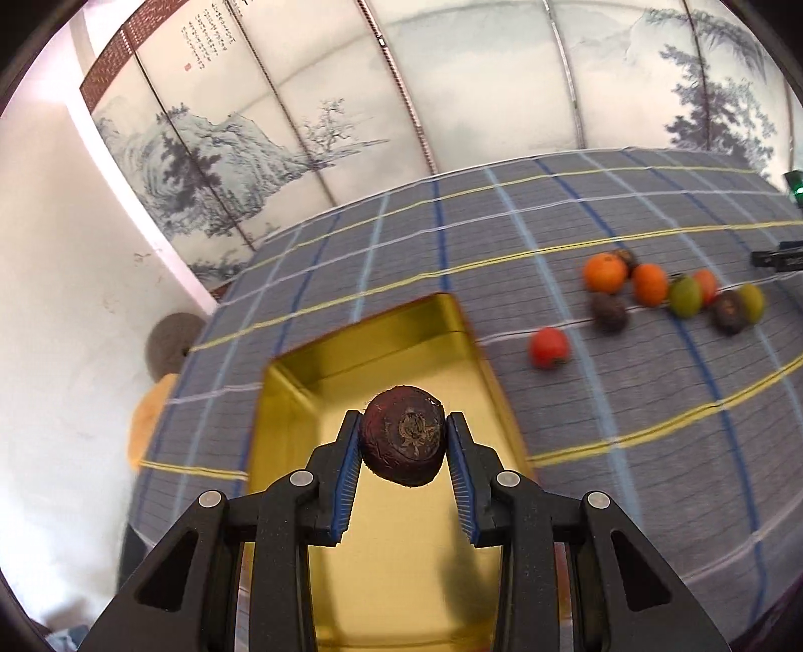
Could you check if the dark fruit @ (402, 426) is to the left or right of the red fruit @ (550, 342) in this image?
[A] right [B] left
[B] left

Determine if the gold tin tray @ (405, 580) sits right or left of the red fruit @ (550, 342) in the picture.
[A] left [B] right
[A] left

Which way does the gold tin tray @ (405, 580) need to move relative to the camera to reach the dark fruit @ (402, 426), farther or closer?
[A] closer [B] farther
[A] closer

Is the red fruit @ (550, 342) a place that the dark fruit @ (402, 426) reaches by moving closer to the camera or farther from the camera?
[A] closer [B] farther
[B] farther

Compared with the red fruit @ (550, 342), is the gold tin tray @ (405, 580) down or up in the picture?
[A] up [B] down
[B] down

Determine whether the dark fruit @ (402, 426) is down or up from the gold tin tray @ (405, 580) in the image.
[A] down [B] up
[B] up

